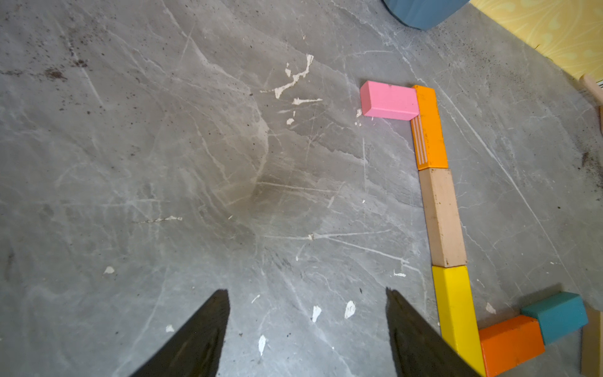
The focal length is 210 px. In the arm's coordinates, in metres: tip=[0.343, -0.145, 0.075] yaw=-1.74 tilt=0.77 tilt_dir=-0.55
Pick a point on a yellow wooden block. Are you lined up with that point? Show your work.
Yellow wooden block: pixel (455, 313)
Spot straight below the gripper: (273, 276)
Error right in the image ≈ 0.161 m
Error up in the image ≈ -0.036 m
Image right, in the arm's axes = (cos(yaw), sin(yaw)) = (cos(-1.74), sin(-1.74)) = (-0.168, -0.986)
Image up, in the arm's axes = (-sin(yaw), cos(yaw)) = (0.986, -0.168)
Move = error right · image right + error up · image up = 0.161 · (-0.168, -0.986) + (-0.036) · (0.986, -0.168) = (-0.063, -0.153) m
Target = tip + move = (0.343, -0.145) + (-0.063, -0.153) = (0.280, -0.298) m
Distance to move = √((-0.063)² + (-0.153)²) = 0.165 m
Lined up (within 0.02 m)? 0.165 ≥ 0.02, so no
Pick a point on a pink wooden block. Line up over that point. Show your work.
Pink wooden block: pixel (390, 100)
Spot straight below the gripper: (273, 276)
Error right in the image ≈ 0.110 m
Error up in the image ≈ 0.150 m
Image right, in the arm's axes = (cos(yaw), sin(yaw)) = (cos(-1.74), sin(-1.74)) = (-0.168, -0.986)
Image up, in the arm's axes = (-sin(yaw), cos(yaw)) = (0.986, -0.168)
Move = error right · image right + error up · image up = 0.110 · (-0.168, -0.986) + 0.150 · (0.986, -0.168) = (0.129, -0.134) m
Target = tip + move = (0.343, -0.145) + (0.129, -0.134) = (0.472, -0.279) m
Distance to move = √(0.129² + (-0.134)²) = 0.186 m
Lined up already (within 0.02 m)? 0.186 ≥ 0.02, so no
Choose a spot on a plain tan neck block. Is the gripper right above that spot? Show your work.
Plain tan neck block: pixel (442, 209)
Spot straight below the gripper: (273, 276)
Error right in the image ≈ 0.162 m
Error up in the image ≈ 0.050 m
Image right, in the arm's axes = (cos(yaw), sin(yaw)) = (cos(-1.74), sin(-1.74)) = (-0.168, -0.986)
Image up, in the arm's axes = (-sin(yaw), cos(yaw)) = (0.986, -0.168)
Move = error right · image right + error up · image up = 0.162 · (-0.168, -0.986) + 0.050 · (0.986, -0.168) = (0.022, -0.168) m
Target = tip + move = (0.343, -0.145) + (0.022, -0.168) = (0.365, -0.313) m
Distance to move = √(0.022² + (-0.168)²) = 0.169 m
Lined up (within 0.02 m)? 0.169 ≥ 0.02, so no
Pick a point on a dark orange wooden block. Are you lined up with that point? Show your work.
Dark orange wooden block: pixel (510, 344)
Spot straight below the gripper: (273, 276)
Error right in the image ≈ 0.228 m
Error up in the image ≈ -0.069 m
Image right, in the arm's axes = (cos(yaw), sin(yaw)) = (cos(-1.74), sin(-1.74)) = (-0.168, -0.986)
Image up, in the arm's axes = (-sin(yaw), cos(yaw)) = (0.986, -0.168)
Move = error right · image right + error up · image up = 0.228 · (-0.168, -0.986) + (-0.069) · (0.986, -0.168) = (-0.106, -0.213) m
Target = tip + move = (0.343, -0.145) + (-0.106, -0.213) = (0.237, -0.358) m
Distance to move = √((-0.106)² + (-0.213)²) = 0.238 m
Lined up (within 0.02 m)? 0.238 ≥ 0.02, so no
